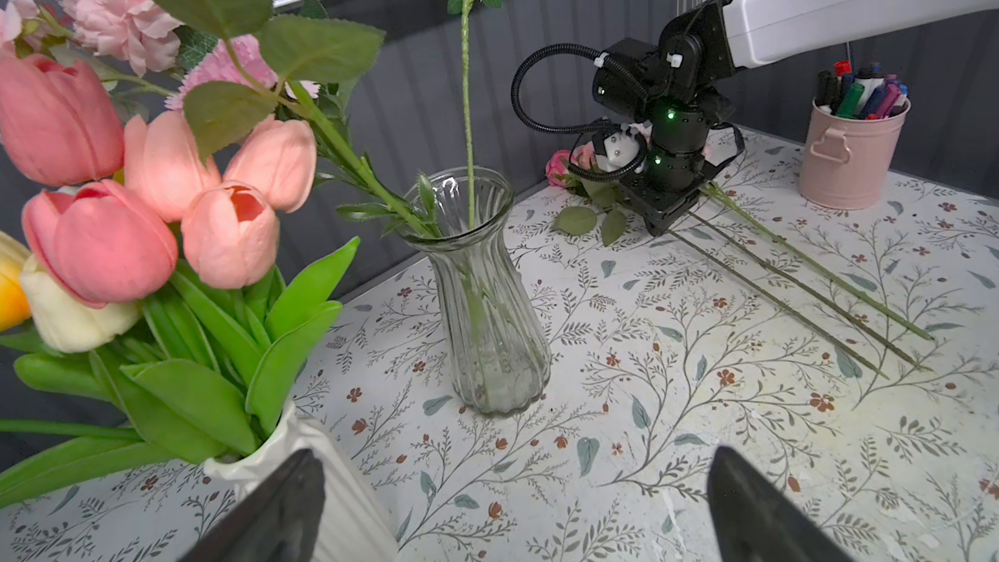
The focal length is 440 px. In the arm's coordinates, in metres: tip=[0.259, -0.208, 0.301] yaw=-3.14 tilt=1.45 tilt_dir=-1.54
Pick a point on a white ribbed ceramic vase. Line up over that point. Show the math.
White ribbed ceramic vase: at (354, 514)
Where the gripper would land: below the image
Gap right in the image ~ -0.151 m
Gap up in the image ~ 0.090 m
Image right, in the arm's axes = (cos(yaw), sin(yaw)) = (cos(-3.14), sin(-3.14)) = (-1.000, -0.002)
Image up, in the arm's axes = (-sin(yaw), cos(yaw)) = (0.002, -1.000)
Move = gap right * image right + gap up * image up = -0.151 * (-1.000, -0.002) + 0.090 * (0.002, -1.000) = (0.151, -0.090) m
Target = tip + move = (0.259, -0.208) + (0.151, -0.090) = (0.410, -0.298) m
Length of the move = sqrt(0.151**2 + (-0.090)**2) = 0.176 m
Lined up before the move (within 0.02 m)? 0.176 >= 0.02, so no
